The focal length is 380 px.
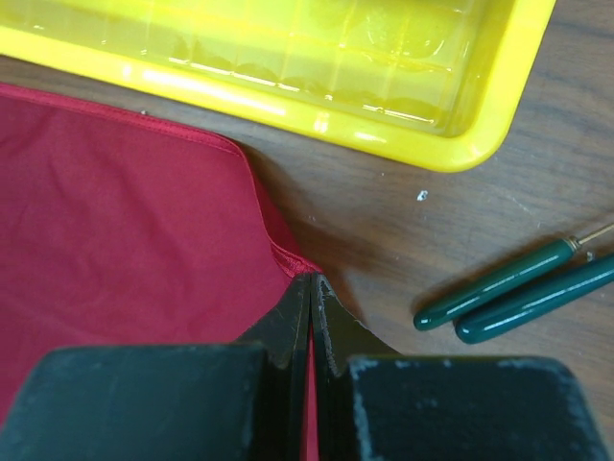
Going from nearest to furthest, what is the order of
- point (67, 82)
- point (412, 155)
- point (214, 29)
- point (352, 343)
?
point (352, 343)
point (412, 155)
point (214, 29)
point (67, 82)

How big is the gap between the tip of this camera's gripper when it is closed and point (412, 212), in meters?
0.08

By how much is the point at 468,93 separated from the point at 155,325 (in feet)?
0.73

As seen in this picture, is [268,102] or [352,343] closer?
[352,343]

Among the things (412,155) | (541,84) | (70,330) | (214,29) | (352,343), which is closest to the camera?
(352,343)

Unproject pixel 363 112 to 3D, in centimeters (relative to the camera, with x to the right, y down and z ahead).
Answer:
(2.5, -6.3, 19.2)

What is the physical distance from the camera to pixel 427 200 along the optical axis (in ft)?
0.64

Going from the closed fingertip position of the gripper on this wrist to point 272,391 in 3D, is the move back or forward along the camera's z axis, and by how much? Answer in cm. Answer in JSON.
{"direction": "back", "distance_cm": 10.4}

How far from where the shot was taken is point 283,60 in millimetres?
196

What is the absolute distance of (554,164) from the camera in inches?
7.02

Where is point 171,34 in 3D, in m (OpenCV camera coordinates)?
(-0.080, -0.112, 0.207)

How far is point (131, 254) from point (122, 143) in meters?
0.07

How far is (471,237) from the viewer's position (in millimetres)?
193

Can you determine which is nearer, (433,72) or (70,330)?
(433,72)

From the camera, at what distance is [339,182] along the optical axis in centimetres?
20.3

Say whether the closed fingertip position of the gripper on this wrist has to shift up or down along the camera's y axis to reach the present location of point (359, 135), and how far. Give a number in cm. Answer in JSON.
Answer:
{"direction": "up", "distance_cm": 5.4}

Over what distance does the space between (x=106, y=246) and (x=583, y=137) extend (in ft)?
0.91

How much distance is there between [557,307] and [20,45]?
0.915ft

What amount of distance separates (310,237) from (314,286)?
0.09m

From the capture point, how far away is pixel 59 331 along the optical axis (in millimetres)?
267

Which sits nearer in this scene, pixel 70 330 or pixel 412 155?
pixel 412 155

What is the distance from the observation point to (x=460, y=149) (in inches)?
5.07

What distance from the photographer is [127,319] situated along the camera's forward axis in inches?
9.83

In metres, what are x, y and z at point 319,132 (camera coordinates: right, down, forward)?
(0.002, -0.039, 0.139)

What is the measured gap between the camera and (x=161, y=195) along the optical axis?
229 millimetres

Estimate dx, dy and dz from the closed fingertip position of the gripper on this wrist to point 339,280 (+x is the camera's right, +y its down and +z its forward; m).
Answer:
(0.015, 0.007, 0.064)

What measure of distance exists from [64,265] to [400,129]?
243mm
